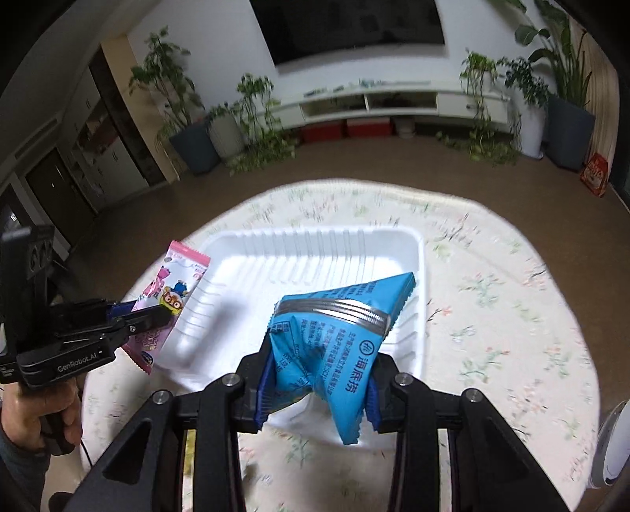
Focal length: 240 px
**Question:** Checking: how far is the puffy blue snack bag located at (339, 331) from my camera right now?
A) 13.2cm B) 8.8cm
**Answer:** B

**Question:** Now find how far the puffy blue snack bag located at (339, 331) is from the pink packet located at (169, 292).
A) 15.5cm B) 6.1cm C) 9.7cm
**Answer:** A

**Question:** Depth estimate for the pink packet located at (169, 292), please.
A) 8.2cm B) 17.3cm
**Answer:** B

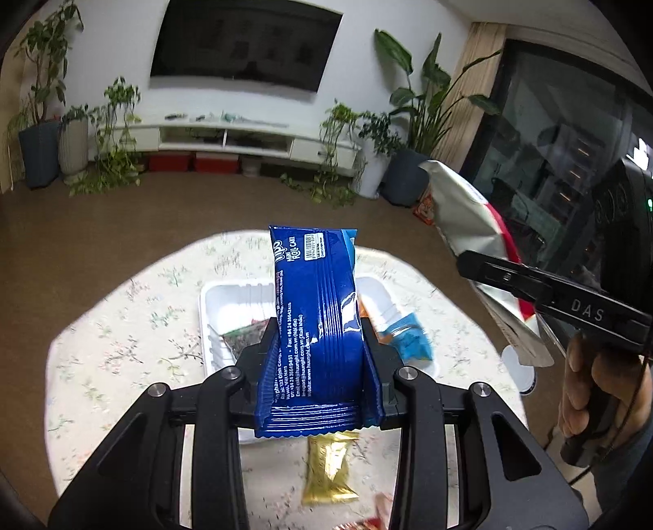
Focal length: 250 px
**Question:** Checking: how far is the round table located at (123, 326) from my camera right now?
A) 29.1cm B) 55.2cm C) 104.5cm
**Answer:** A

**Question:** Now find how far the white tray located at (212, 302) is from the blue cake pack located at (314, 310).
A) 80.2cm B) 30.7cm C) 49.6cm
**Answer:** B

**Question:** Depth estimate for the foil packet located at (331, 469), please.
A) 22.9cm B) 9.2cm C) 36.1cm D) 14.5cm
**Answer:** A

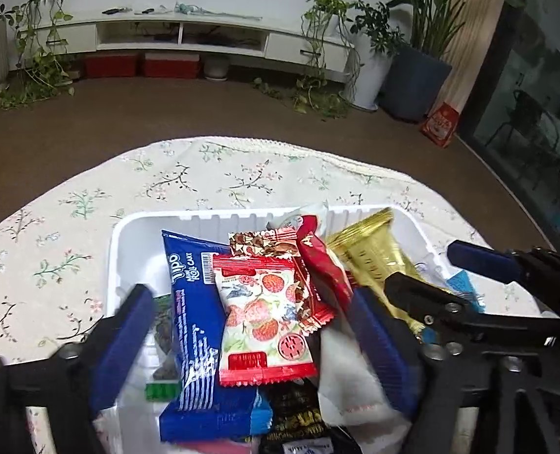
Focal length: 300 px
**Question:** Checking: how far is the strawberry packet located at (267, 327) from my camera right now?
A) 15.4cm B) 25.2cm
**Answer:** A

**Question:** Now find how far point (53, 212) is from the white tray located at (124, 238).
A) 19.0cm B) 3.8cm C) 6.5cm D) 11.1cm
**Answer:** D

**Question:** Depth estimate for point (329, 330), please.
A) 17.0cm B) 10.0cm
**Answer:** A

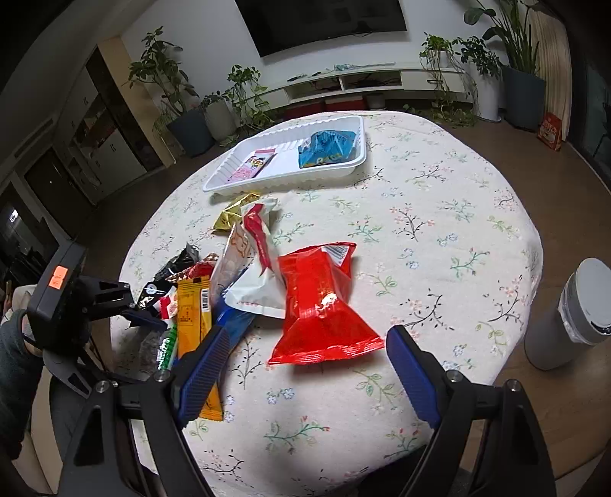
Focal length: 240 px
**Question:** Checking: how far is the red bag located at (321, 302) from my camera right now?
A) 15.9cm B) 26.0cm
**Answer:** A

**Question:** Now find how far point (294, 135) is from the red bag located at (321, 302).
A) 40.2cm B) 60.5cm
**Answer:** A

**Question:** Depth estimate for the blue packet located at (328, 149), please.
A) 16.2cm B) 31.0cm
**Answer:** B

